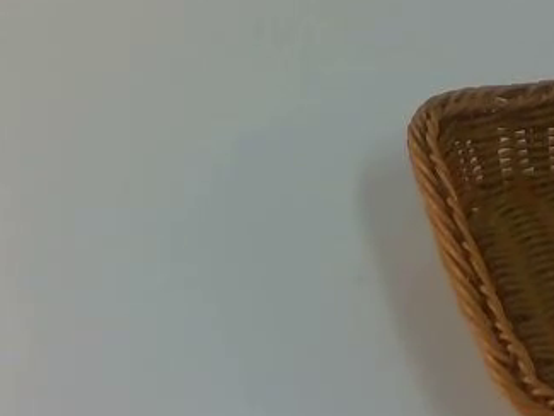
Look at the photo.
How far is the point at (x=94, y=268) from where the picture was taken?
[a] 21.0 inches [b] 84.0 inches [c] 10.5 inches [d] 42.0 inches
a
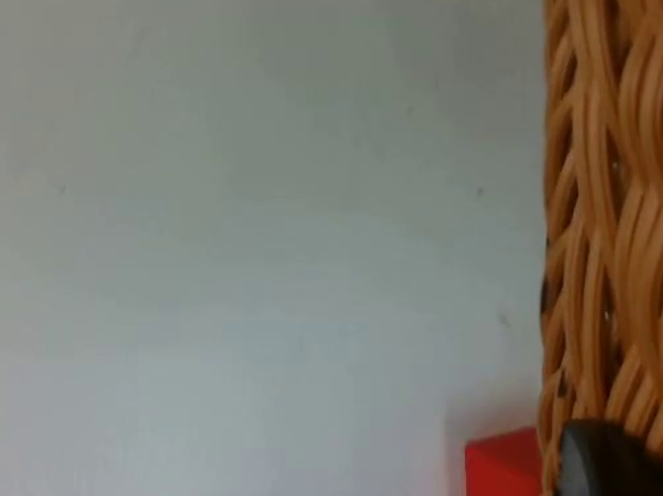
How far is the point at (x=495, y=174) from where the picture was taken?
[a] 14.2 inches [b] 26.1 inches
a
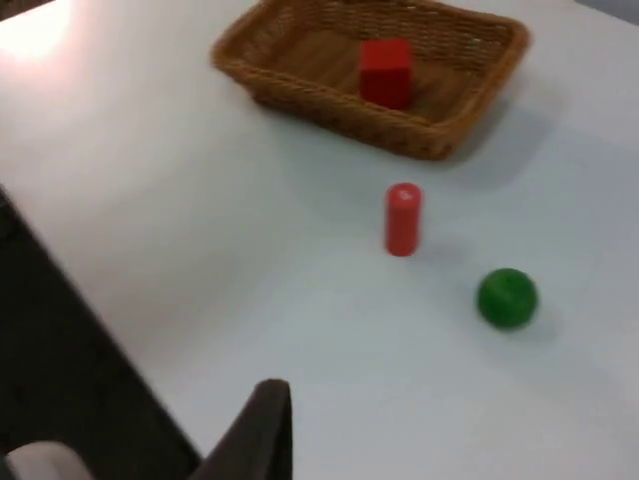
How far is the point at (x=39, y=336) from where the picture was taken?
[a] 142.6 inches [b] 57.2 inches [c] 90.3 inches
b
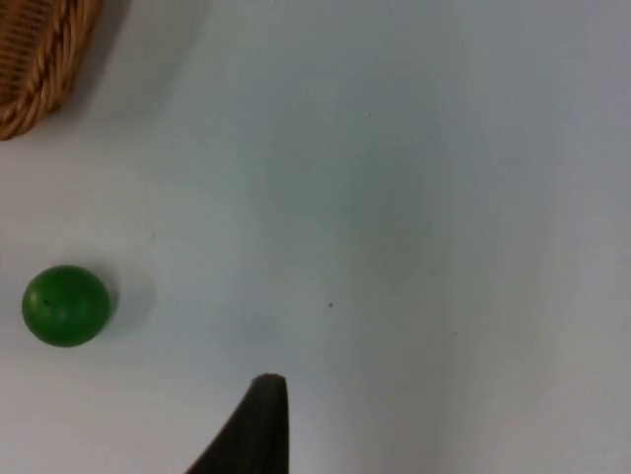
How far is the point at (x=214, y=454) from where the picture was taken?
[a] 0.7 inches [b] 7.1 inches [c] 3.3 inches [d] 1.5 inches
c
